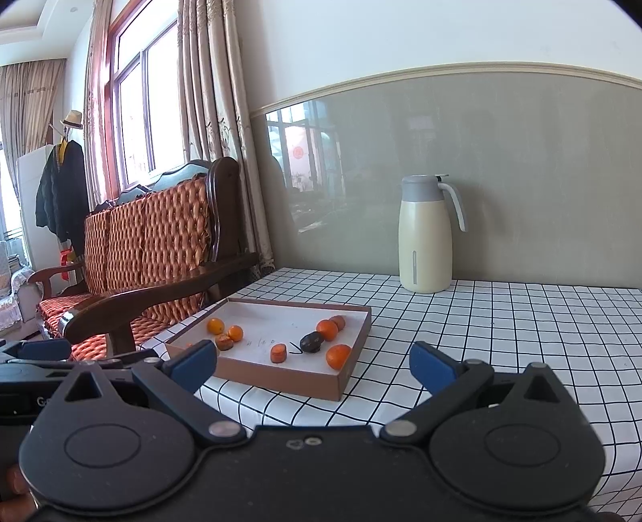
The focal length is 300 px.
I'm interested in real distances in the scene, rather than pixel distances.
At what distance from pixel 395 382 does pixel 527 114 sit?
0.69 metres

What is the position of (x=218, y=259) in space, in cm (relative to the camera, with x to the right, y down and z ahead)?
(-30.8, -4.1, 92.6)

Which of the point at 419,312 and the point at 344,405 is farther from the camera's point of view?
the point at 419,312

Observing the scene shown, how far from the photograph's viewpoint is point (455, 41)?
21.67 inches

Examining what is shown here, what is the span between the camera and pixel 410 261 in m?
0.68

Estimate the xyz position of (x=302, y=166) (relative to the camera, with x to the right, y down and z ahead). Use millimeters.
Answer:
(-38, -338, 910)

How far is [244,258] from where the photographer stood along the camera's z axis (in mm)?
967

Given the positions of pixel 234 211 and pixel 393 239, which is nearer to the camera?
pixel 393 239

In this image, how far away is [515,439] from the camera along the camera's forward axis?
1.80 inches

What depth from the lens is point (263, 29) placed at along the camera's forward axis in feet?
2.70

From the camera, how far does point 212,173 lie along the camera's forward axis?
896 mm

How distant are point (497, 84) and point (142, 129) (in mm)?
1861

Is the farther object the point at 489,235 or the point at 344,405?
the point at 489,235

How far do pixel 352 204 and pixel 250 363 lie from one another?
1.940 ft

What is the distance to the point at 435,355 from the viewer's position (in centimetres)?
10.9

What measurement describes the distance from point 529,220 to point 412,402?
57.0cm

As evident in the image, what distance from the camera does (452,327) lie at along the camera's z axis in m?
0.52
